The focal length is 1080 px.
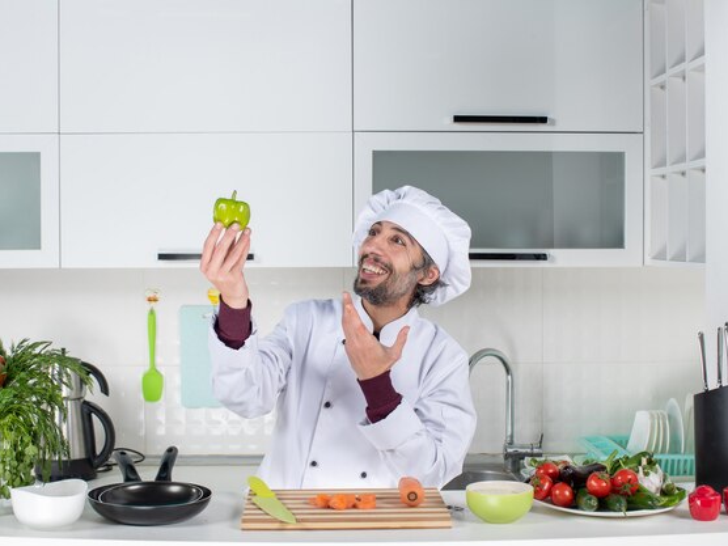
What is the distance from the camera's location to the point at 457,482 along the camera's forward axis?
125 inches

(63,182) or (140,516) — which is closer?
(140,516)

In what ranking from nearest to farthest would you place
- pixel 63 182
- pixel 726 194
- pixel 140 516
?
1. pixel 140 516
2. pixel 726 194
3. pixel 63 182

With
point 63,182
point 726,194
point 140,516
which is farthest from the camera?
point 63,182

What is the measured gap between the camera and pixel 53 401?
1.98m

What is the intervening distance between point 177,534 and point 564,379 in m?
1.83

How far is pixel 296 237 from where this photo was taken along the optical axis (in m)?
2.89

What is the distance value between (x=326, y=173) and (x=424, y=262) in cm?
54

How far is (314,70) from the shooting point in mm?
2889

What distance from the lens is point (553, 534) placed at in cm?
181

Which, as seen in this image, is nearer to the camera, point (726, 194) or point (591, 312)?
point (726, 194)

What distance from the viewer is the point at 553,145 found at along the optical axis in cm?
294

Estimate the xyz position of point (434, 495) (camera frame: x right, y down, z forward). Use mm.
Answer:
(131, 415, 2011)

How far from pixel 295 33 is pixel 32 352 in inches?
49.8

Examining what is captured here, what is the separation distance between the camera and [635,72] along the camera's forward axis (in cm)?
296

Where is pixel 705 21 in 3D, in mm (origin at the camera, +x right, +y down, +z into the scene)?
(807, -595, 2551)

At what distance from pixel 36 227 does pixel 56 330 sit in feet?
1.65

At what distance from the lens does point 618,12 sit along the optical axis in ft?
9.73

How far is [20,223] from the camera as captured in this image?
2910 millimetres

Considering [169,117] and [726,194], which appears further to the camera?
[169,117]

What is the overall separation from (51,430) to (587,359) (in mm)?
1904

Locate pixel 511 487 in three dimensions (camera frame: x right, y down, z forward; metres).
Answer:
(0.26, 0.38, 1.92)

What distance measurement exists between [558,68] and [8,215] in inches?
60.8
